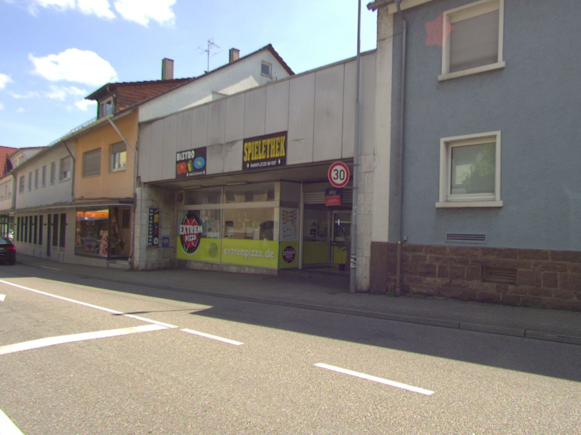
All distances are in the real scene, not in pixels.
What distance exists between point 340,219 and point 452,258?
33.9ft

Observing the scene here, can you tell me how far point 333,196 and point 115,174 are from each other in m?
11.9

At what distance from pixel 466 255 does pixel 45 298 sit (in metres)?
10.1

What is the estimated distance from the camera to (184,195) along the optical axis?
770 inches

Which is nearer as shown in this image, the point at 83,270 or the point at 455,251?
the point at 455,251

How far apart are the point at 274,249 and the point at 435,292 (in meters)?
6.94

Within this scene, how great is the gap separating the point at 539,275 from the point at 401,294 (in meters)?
2.93

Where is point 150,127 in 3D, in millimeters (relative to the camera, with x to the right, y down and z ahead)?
(-5674, -3592, 18848)

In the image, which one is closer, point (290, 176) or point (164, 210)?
point (290, 176)

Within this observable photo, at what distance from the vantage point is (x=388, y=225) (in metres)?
10.2

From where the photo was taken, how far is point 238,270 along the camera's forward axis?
54.2ft

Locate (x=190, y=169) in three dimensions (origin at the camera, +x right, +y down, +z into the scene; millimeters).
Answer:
(-3584, -1695, 16521)

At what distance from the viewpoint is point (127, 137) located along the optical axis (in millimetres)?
20389

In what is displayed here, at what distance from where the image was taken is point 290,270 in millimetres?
15332

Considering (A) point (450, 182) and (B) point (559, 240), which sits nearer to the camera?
(B) point (559, 240)

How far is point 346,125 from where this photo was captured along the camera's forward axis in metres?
11.1

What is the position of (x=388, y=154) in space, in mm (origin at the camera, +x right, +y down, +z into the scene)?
(2309, -1433, 10250)

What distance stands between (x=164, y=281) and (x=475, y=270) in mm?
10899

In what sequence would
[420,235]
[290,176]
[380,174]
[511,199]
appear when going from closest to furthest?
[511,199], [420,235], [380,174], [290,176]

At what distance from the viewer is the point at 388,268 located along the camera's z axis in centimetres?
1008

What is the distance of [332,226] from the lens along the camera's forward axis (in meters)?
17.0

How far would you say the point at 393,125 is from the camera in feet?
33.5

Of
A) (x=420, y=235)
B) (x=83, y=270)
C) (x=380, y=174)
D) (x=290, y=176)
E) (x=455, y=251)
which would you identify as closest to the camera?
(x=455, y=251)
